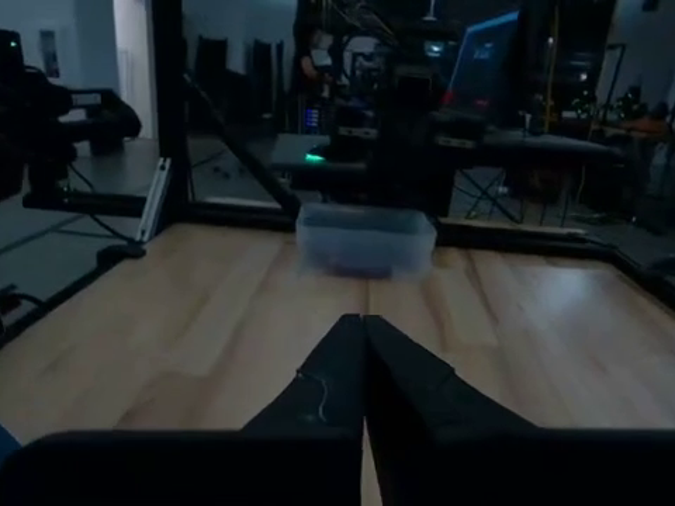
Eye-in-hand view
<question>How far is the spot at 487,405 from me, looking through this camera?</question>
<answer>65 mm</answer>
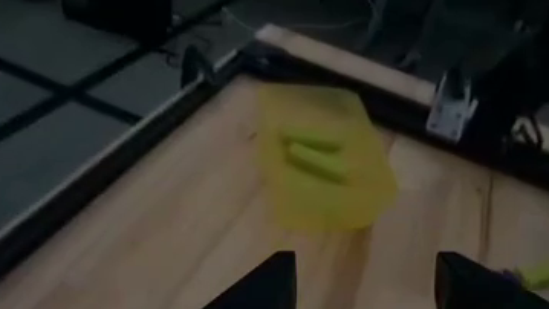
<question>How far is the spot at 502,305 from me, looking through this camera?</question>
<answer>73 mm</answer>
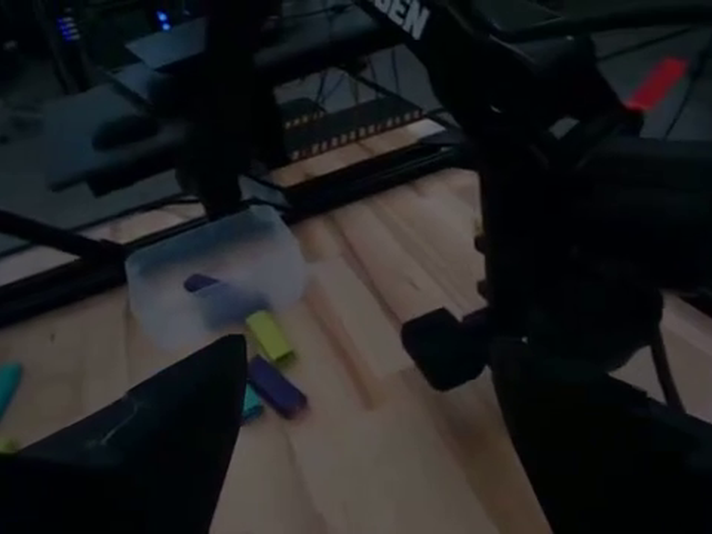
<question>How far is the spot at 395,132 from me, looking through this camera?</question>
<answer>844 mm</answer>
